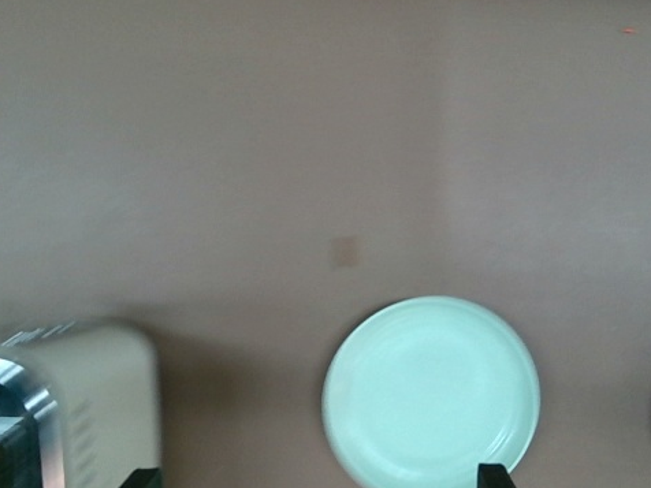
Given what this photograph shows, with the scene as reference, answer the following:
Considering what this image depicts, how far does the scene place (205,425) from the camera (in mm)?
521

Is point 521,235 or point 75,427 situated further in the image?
point 521,235

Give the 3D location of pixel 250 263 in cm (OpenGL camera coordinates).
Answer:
(-7.2, -1.9, -52.2)

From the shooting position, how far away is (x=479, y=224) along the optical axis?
0.505 metres

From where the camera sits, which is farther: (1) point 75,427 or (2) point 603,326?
(2) point 603,326

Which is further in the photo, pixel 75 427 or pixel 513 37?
pixel 513 37

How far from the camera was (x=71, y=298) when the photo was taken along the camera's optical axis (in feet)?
1.754

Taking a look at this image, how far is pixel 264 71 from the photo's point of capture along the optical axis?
52.5 cm

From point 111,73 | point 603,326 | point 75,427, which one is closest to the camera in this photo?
point 75,427

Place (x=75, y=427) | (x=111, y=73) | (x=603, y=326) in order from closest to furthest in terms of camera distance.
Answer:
(x=75, y=427) < (x=603, y=326) < (x=111, y=73)

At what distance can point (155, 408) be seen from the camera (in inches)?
19.94

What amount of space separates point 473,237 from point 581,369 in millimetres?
167

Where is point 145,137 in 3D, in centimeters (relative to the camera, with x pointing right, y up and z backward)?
(-17.4, 10.3, -53.3)

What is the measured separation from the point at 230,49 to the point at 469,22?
0.231m

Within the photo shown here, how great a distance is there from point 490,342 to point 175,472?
33.6cm

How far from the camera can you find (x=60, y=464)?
1.159 ft

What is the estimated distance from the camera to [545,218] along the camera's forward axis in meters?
0.501

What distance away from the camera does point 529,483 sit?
19.48 inches

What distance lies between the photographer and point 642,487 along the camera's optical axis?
486 millimetres

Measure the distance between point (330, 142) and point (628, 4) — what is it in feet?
1.027

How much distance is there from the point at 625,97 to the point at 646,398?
292 millimetres

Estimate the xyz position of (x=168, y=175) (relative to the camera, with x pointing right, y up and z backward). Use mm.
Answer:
(-152, 66, -530)

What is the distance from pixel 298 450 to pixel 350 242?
0.211 metres
